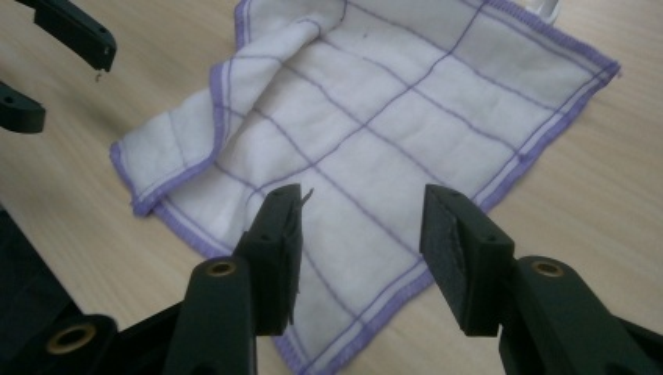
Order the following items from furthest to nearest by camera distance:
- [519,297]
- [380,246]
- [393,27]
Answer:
1. [393,27]
2. [380,246]
3. [519,297]

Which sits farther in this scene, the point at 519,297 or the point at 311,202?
the point at 311,202

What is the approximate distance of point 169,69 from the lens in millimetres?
262

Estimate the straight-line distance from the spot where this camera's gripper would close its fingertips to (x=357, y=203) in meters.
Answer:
0.08

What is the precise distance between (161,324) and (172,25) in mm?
297

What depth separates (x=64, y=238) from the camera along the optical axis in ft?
0.65

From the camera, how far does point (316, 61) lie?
253 millimetres

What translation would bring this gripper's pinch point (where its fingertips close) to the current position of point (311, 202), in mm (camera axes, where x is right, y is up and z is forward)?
(-20, -2, 84)

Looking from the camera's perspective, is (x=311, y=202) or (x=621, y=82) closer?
(x=311, y=202)

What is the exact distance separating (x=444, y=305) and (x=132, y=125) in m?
0.23

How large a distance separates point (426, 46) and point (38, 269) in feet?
1.20

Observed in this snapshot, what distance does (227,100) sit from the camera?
0.647ft

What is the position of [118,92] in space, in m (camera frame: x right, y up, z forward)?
(-0.160, 0.071, 0.254)

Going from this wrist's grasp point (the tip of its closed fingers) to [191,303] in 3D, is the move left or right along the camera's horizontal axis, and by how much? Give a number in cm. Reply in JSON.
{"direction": "left", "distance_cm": 3.3}

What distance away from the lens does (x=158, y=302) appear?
17.6cm

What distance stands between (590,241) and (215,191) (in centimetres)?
20.7

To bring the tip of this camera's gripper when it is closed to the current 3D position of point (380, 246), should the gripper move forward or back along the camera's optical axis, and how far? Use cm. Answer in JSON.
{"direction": "forward", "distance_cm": 6.8}

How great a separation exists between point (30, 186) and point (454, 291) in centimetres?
26.3

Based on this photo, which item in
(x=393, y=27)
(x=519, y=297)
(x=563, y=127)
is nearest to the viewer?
(x=519, y=297)

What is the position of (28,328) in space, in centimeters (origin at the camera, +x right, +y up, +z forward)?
(-23.6, -11.1, 26.4)

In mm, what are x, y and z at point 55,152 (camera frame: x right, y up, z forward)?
(-188, 24, 230)

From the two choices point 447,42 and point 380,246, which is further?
point 447,42

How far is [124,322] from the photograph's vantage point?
172 mm

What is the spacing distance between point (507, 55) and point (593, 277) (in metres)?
0.15

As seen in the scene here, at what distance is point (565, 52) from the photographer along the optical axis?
22.6 centimetres

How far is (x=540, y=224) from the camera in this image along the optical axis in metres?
0.18

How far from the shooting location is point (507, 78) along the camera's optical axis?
231mm
